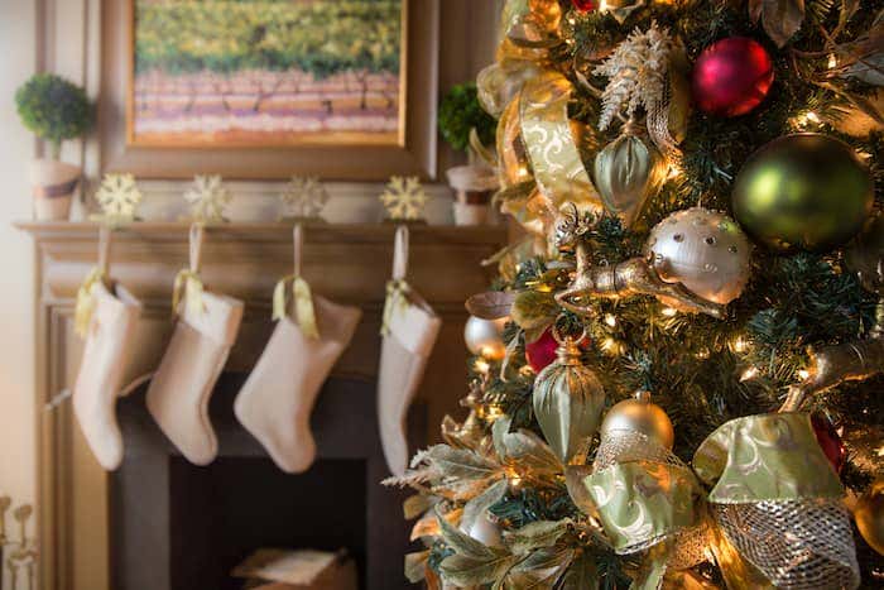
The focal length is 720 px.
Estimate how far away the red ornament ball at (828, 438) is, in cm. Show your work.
Endpoints: (813, 414), (842, 466)
Physical size ≈ 5.6 cm
Size in pixels = √((842 − 813)² + (466 − 414)²) = 60 px
Distance from the camera = focal length × physical size ÷ size in pixels = 720 × 5.6 ÷ 60 = 67.2 cm
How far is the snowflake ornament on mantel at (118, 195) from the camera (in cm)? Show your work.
Endpoints: (118, 173), (118, 223)
Physical size ≈ 12.9 cm
Size in pixels = 223 − 173 = 50 px
Distance from the camera = focal length × physical size ÷ size in pixels = 720 × 12.9 ÷ 50 = 185.8 cm
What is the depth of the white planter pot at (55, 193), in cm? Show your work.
Endpoints: (55, 159), (55, 220)
Physical size ≈ 15.5 cm
Size in pixels = 220 − 159 = 61 px
Distance from the camera = focal length × physical size ÷ size in pixels = 720 × 15.5 ÷ 61 = 183.0 cm
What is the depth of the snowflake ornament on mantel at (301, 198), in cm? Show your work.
Endpoints: (280, 197), (329, 197)
Physical size ≈ 12.5 cm
Size in pixels = 329 − 280 = 49 px
Distance from the camera = focal length × physical size ÷ size in pixels = 720 × 12.5 ÷ 49 = 183.7 cm
